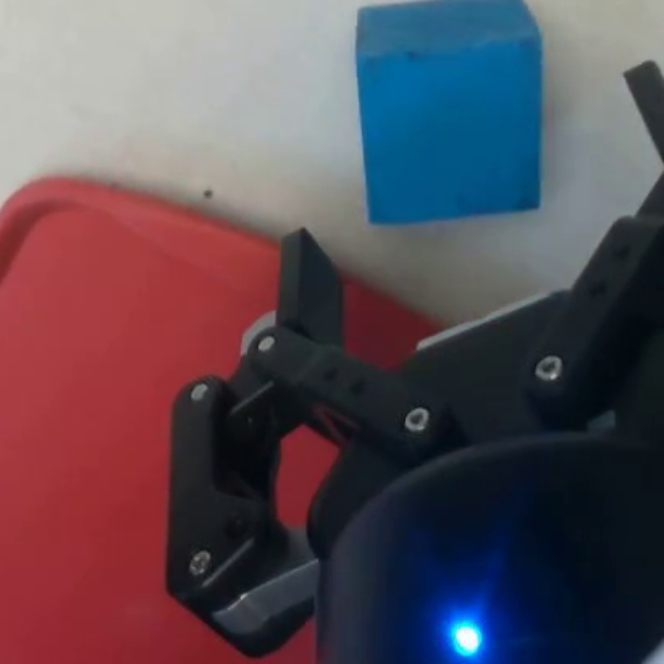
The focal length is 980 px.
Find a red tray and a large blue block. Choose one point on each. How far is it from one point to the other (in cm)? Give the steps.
Red tray: pixel (2, 538), depth ≈ 40.8 cm
Large blue block: pixel (448, 67), depth ≈ 25.4 cm
Difference in the image plane ≈ 23.0 cm
Depth difference = 40.8 - 25.4 = 15.4 cm
Total distance = √(difference in the image plane² + depth difference²) = √(23.0² + 15.4²) = 27.7 cm
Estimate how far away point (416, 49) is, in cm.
25.5
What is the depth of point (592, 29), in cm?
29.9
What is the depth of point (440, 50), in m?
0.252
